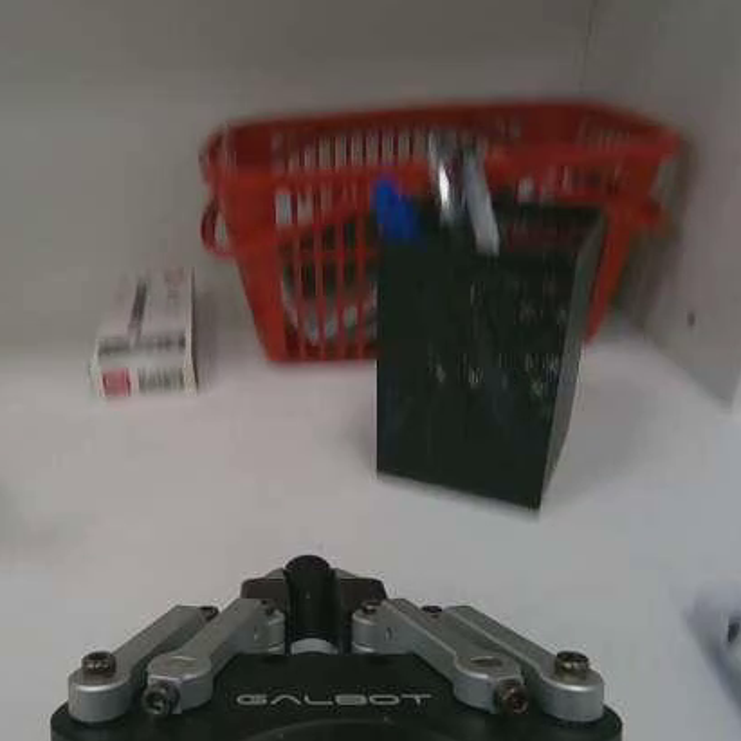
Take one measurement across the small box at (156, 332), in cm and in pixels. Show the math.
Real size ≈ 5.9 cm
Edges: (95, 336), (194, 330)
Size in the image = √((194 - 95)² + (336 - 330)²) = 99 px
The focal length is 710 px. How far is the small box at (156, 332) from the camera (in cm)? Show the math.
Distance from the camera = focal length × real size / size in the image = 710 × 5.9 / 99 = 42.3 cm
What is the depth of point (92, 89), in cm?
47.6
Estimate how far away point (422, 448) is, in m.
0.30
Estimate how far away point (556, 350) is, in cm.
25.2
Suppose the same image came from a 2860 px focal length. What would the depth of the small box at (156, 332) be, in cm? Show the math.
Distance from the camera = focal length × real size / size in the image = 2860 × 5.9 / 99 = 170.4 cm
